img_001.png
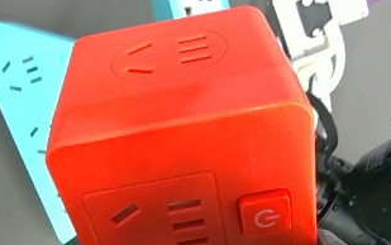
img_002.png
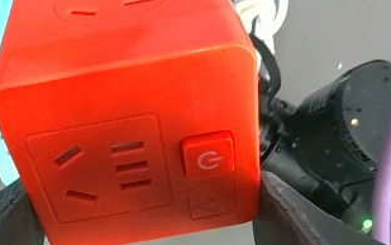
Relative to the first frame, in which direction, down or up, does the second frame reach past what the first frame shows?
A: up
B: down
B
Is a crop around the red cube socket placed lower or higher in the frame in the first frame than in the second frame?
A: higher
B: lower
B
